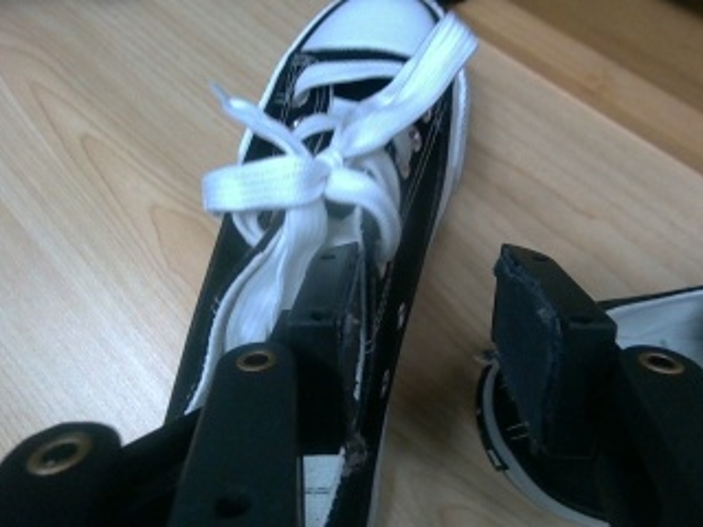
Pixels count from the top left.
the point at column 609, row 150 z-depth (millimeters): 212
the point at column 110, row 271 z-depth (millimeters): 211
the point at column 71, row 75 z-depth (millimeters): 259
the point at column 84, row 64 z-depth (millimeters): 261
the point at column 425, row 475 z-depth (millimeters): 168
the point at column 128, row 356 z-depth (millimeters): 195
